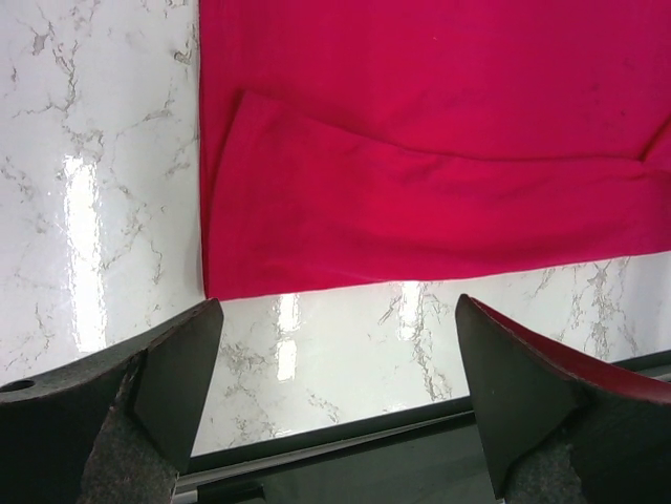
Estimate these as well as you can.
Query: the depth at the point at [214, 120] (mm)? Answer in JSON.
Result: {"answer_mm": 263}
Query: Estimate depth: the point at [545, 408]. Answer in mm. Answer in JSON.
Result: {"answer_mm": 83}
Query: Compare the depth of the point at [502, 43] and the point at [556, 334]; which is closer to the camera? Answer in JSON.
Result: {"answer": "point at [502, 43]"}
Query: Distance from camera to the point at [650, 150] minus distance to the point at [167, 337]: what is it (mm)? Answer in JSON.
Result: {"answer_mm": 346}
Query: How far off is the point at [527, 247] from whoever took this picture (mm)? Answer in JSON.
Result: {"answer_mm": 403}
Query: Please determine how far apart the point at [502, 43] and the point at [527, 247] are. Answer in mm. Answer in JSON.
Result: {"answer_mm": 187}
